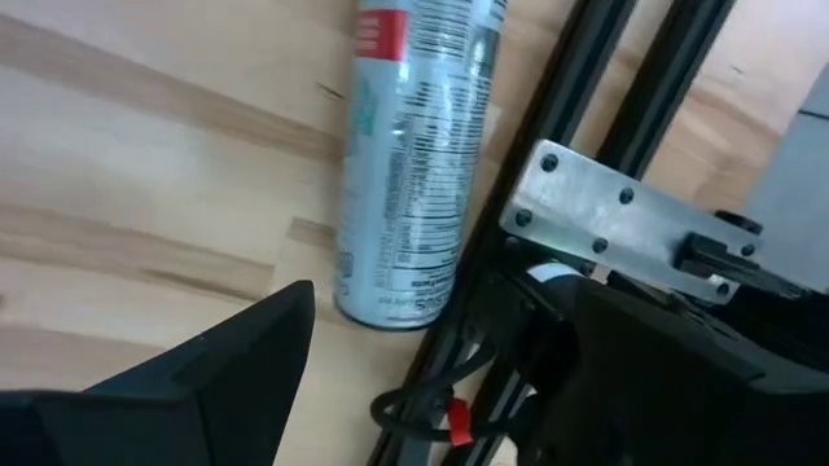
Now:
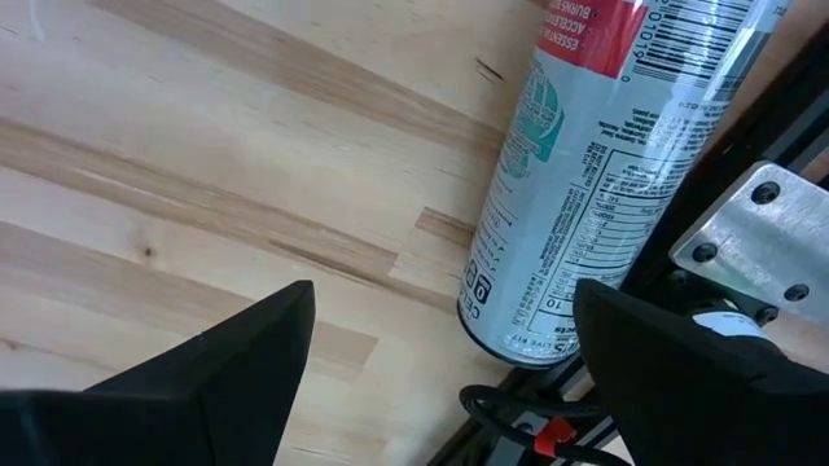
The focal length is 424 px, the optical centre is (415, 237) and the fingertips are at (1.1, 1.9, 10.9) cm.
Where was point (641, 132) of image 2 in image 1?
[430, 99]
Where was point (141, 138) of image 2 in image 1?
out of view
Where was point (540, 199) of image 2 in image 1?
[373, 167]
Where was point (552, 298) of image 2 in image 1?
[402, 253]
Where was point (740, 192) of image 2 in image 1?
[532, 164]
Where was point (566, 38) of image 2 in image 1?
[368, 42]
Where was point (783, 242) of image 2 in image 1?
[575, 203]
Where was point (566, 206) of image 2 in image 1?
[392, 167]
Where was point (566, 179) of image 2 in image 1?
[387, 145]
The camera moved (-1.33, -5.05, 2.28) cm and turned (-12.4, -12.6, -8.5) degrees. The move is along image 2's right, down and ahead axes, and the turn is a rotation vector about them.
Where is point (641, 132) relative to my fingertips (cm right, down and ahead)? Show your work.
Match in image 1: (430, 99)
Lens distortion: small
With the camera's turn undone = (430, 99) rotated by (12.4, 12.6, 8.5) degrees = (564, -8)
Shift in y = -8 − 132 = -140 px
Pixels from centre = -8 − 237 = -245 px
Depth = (focal length × move down − pixels from centre × move ahead) / shift = (424 × (-5.05) − (-245) × 2.28) / (-140) = (-2141.2 − (-558.6)) / (-140) = -1582.6 / (-140) = 11.3 cm
Right of the camera = (x − centre x) × depth / focal length = (641 − 415) × 11.3 / 424 = 6.0 cm
Down from the camera = (y − centre y) × depth / focal length = (132 − 237) × 11.3 / 424 = -2.8 cm
From the fingertips = (right, down, depth) − fingertips = (6.0, -2.8, 11.3) − (1.1, 1.9, 10.9) = (4.9, -4.7, 0.4) cm
Would the fingertips close on that exact spot? no
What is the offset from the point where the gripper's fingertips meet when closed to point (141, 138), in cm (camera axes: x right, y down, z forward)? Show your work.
Match in image 1: out of view, so can't triangulate
Depth by eye ≈ 18.0 cm
Right of the camera ≈ -11.8 cm
Down from the camera ≈ -4.2 cm
From the fingertips = (right, down, depth) − fingertips = (-11.8, -4.2, 18.0) − (1.1, 1.9, 10.9) = (-12.9, -6.1, 7.1) cm
Would the fingertips close on that exact spot? no
